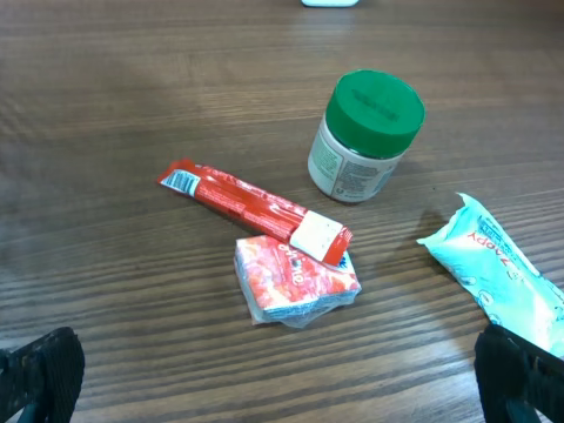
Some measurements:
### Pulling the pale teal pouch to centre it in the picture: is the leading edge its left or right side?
left

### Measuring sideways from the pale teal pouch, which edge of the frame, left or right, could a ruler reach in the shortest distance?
right

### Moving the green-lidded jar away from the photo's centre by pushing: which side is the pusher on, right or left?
left

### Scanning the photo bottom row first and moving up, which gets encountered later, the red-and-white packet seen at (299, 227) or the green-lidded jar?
the green-lidded jar

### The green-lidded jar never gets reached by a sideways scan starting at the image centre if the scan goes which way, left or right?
left

